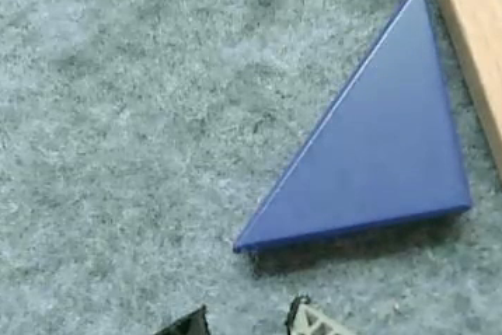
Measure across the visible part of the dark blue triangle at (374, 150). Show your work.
Physical size ≈ 3.3 cm
Edges: (324, 115), (460, 211)
Size in the image = √((460 − 324)² + (211 − 115)²) = 166 px
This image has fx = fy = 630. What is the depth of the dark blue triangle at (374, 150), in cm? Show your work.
Distance = focal length × physical size ÷ size in the image = 630 × 3.3 ÷ 166 = 12.5 cm
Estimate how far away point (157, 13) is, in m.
0.144
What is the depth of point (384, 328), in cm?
13.2
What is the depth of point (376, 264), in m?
0.133
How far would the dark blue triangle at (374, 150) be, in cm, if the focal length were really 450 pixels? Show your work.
Distance = focal length × physical size ÷ size in the image = 450 × 3.3 ÷ 166 = 8.9 cm
